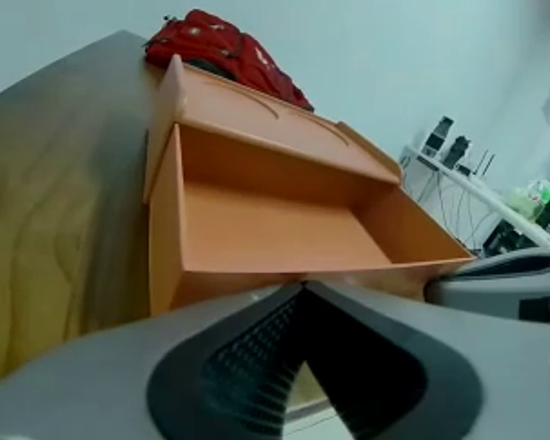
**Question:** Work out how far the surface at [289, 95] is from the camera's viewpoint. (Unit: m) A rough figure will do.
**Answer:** 0.73 meters.

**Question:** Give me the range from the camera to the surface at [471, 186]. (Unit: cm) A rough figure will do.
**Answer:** 120 centimeters.

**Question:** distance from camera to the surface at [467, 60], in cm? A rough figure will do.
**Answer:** 121 centimeters.

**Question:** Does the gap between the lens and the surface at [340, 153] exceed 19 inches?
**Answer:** Nope.

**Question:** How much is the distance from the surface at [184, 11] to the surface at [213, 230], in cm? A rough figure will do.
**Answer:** 86 centimeters.

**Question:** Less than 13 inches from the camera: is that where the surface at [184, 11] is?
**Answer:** Nope.

